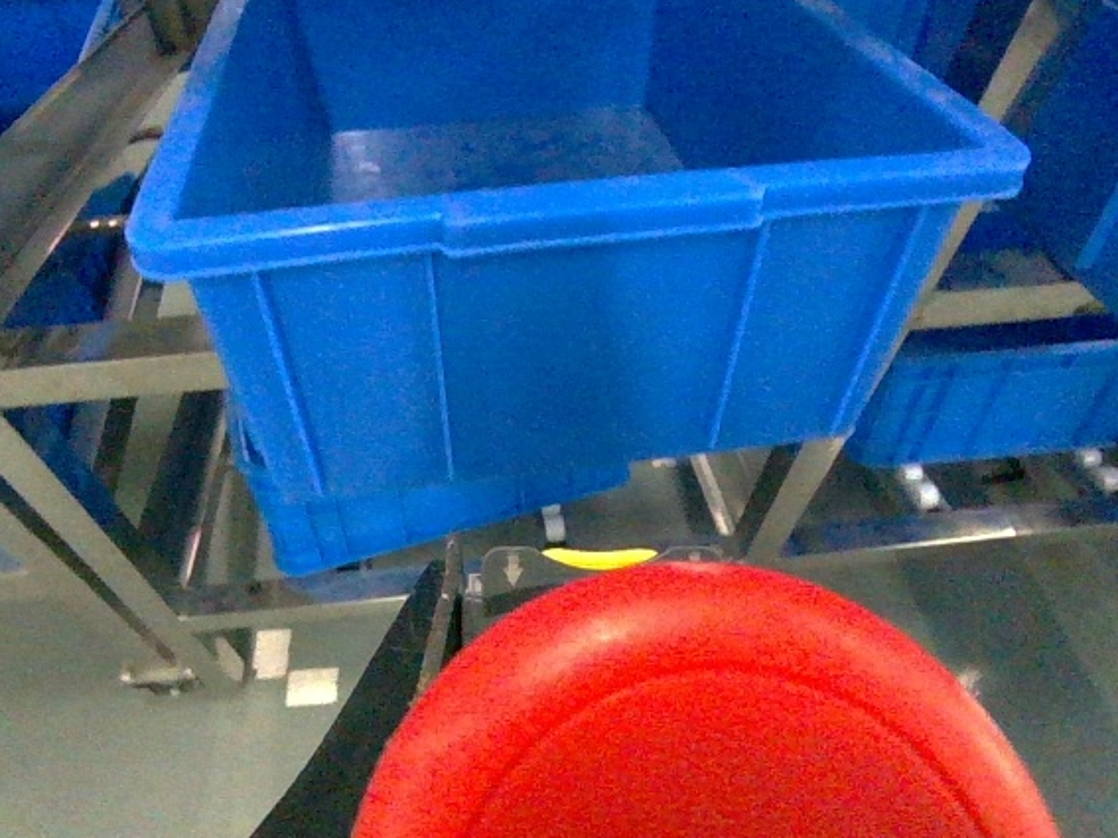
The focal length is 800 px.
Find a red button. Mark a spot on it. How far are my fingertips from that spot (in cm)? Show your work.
Where the fingertips would meet: pixel (571, 596), depth ≈ 10.0 cm
Red button: pixel (704, 732), depth ≈ 6.3 cm
Forward = object depth - fingertip depth = 6.3 - 10.0 = -3.7 cm
Right of the fingertips ≈ 0.7 cm
Down from the fingertips ≈ 0.3 cm
Straight-line distance = √(forward² + right² + down²) = √((-3.7)² + 0.7² + 0.3²) = 3.8 cm
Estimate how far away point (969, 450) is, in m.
0.962
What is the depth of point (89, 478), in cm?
69.3
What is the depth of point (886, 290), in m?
0.356
